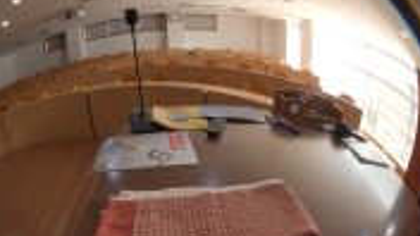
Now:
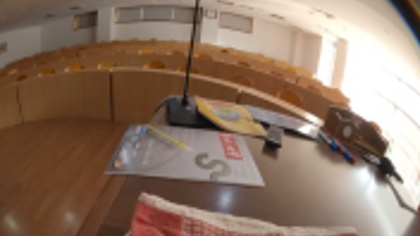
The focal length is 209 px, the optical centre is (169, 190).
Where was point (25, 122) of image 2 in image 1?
[13, 151]
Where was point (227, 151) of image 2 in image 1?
[173, 144]
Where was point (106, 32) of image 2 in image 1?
[76, 51]
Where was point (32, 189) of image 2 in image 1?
[30, 210]
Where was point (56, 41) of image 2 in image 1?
[30, 67]
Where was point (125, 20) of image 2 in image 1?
[93, 37]
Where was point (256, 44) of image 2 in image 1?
[223, 40]
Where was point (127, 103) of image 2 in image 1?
[106, 119]
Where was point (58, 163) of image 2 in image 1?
[50, 183]
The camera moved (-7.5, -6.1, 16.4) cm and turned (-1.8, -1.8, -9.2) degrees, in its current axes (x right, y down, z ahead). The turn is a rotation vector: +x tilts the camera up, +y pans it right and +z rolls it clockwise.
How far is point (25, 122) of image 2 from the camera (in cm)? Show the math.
Same point in image 1: (13, 151)
Lens distortion: too large to triangulate
Depth by eye ≈ 286.0 cm
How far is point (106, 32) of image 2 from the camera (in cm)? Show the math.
Same point in image 1: (76, 51)
Lens distortion: too large to triangulate
Depth by eye ≈ 541.5 cm
